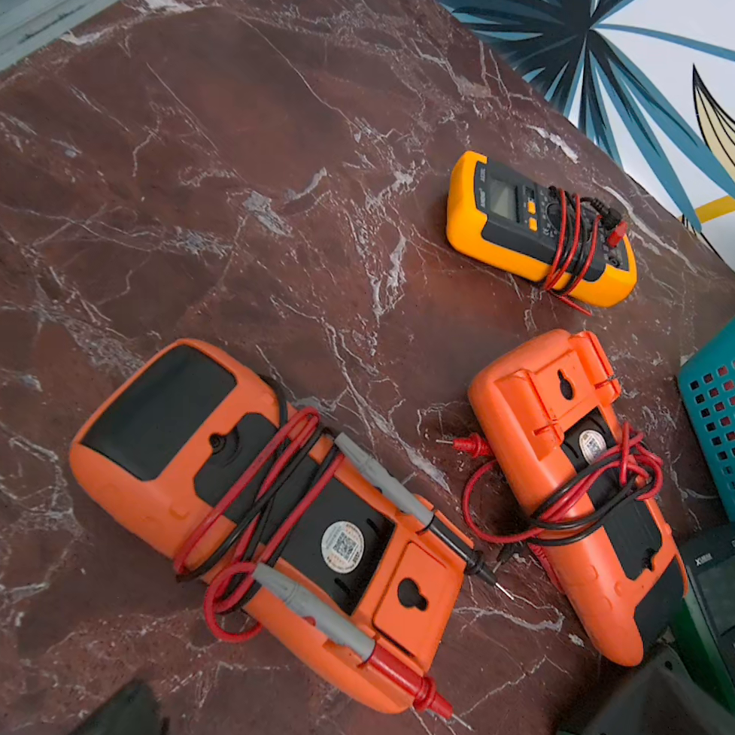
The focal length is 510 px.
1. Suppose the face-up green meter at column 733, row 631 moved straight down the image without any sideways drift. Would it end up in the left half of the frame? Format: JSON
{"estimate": "no"}
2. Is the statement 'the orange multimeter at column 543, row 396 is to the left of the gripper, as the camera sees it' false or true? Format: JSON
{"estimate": "false"}
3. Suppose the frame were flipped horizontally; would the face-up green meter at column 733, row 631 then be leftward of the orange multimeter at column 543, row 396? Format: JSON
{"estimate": "yes"}
